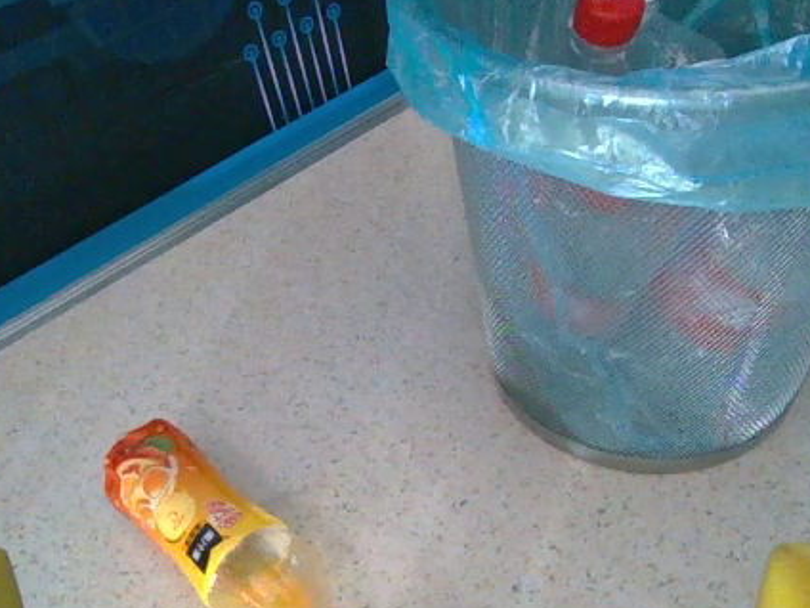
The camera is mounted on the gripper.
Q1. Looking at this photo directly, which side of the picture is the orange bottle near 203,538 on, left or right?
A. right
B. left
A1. B

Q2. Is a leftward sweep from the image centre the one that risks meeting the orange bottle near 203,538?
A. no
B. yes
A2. B

